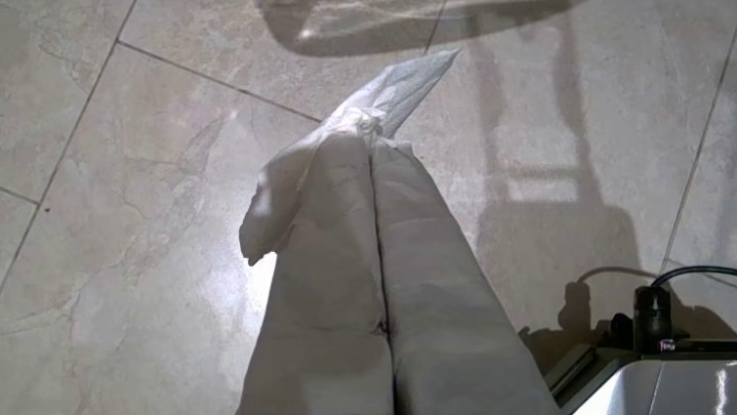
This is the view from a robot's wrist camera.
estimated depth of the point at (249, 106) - 0.666 m.
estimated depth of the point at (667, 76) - 0.731 m.
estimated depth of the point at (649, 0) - 0.738 m.
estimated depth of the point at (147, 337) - 0.630 m.
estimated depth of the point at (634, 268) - 0.703 m.
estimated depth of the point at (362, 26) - 0.691 m.
